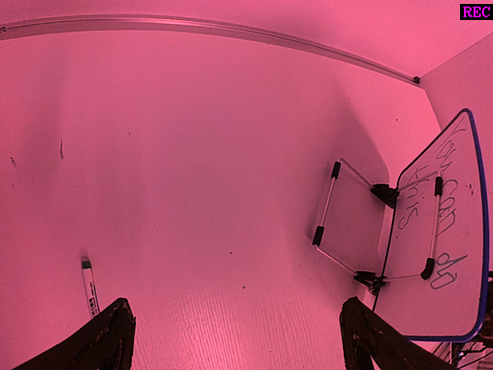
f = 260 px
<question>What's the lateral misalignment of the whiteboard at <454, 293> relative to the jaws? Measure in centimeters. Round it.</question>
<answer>22 centimetres to the right</answer>
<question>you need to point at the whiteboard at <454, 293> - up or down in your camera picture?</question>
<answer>down</answer>
